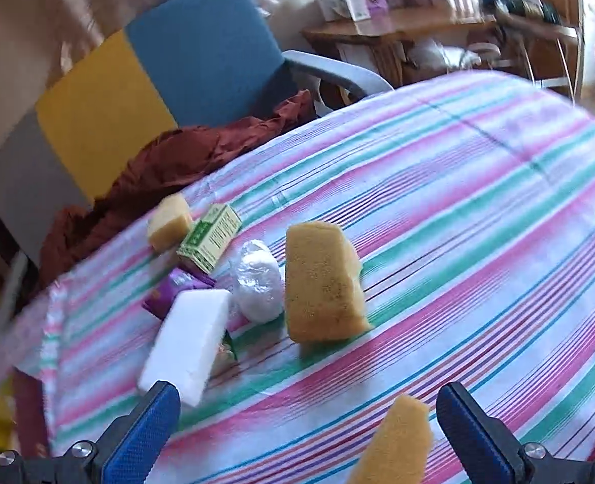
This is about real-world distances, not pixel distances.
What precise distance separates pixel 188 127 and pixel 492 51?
86.0 centimetres

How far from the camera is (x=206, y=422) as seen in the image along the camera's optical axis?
206 mm

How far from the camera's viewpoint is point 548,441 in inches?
4.47

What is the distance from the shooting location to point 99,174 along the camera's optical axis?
83.7 centimetres

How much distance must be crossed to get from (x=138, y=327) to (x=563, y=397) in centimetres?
38.8

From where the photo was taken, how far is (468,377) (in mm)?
165

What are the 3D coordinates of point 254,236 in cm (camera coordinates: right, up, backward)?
(-4.6, 0.7, -32.9)

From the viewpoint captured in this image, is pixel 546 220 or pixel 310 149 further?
pixel 310 149

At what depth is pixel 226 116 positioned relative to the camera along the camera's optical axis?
87.9 cm

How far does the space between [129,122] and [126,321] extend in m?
0.733

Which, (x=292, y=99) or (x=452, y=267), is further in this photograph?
(x=292, y=99)

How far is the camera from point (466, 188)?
275mm

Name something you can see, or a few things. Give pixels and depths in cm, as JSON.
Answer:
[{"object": "green carton", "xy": [210, 238], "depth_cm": 31.5}, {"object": "larger sponge block", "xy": [322, 284], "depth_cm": 20.1}, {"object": "white bar", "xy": [188, 342], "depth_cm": 21.7}, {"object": "yellow sponge wedge", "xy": [386, 475], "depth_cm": 10.2}]

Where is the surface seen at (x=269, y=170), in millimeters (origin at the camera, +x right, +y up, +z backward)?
(-36, 95, -402)

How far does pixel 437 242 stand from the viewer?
24.6 cm

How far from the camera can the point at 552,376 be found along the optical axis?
13.9 centimetres

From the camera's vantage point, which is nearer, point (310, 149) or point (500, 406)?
point (500, 406)

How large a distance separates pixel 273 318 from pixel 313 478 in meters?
0.126
